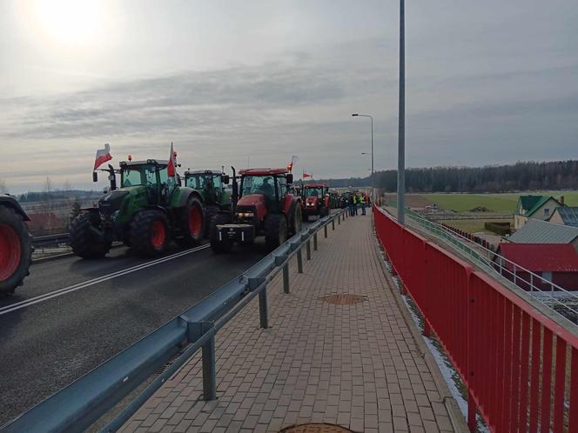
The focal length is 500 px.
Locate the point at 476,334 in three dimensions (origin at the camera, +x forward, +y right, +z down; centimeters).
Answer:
(361, 136, 86)

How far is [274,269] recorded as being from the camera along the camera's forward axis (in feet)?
26.1

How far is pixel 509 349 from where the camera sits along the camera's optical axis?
115 inches

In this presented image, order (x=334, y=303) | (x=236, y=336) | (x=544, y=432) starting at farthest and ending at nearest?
(x=334, y=303)
(x=236, y=336)
(x=544, y=432)

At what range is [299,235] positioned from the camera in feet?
38.4

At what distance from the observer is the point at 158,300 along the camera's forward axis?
8.70m

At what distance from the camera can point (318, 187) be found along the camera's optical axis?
1406 inches

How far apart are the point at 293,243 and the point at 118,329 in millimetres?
4399

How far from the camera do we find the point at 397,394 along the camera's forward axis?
441 centimetres

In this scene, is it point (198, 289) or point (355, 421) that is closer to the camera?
point (355, 421)

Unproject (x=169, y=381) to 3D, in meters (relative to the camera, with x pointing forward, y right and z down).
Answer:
(4.93, -1.18, 1.63)

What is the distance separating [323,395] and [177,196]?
40.0 ft

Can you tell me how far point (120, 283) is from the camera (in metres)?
10.2

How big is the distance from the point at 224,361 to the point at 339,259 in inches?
346

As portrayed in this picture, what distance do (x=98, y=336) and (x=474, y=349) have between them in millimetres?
4914

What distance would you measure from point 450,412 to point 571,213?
75.7 meters

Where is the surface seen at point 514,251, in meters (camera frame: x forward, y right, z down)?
(45.59, 20.59, 3.23)

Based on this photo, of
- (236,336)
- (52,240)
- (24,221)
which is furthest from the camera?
(52,240)

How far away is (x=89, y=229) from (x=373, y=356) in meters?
10.7

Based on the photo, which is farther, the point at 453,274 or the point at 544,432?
the point at 453,274

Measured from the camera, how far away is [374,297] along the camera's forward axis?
864 centimetres

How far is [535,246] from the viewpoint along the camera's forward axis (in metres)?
45.2
